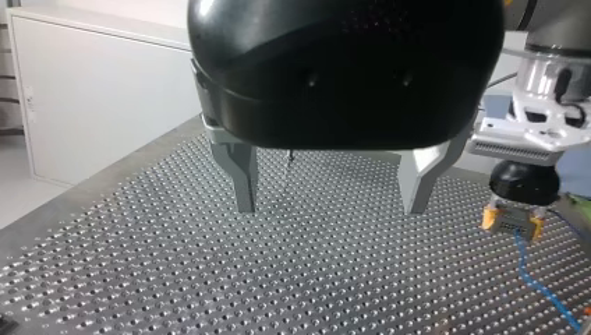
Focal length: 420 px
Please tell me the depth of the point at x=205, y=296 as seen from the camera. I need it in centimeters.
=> 46.5 centimeters
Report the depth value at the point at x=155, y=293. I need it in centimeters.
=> 45.8 centimeters
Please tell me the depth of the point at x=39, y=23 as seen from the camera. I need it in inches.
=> 61.3 inches
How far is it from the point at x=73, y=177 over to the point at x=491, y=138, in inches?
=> 72.6 inches
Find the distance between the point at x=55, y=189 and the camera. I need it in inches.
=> 73.2 inches
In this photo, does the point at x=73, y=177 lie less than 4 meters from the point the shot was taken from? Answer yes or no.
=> yes
